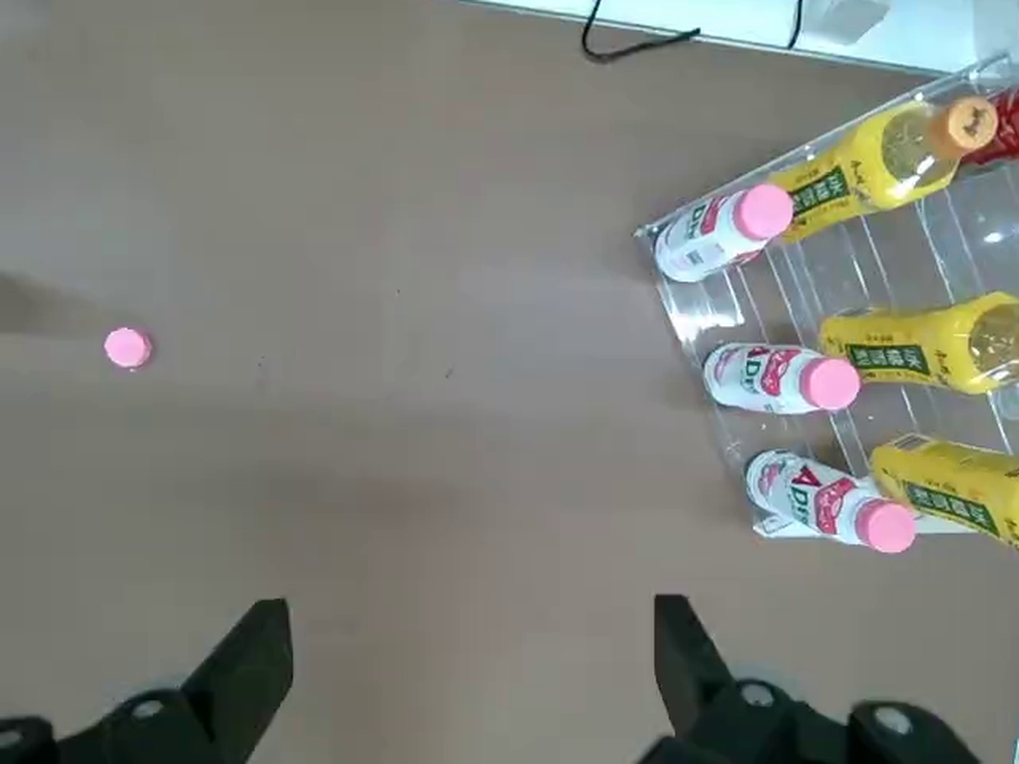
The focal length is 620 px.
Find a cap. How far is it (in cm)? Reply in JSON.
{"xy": [129, 346], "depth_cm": 62.2}
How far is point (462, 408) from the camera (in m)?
0.645
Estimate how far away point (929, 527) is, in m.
0.524
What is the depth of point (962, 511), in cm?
45.9
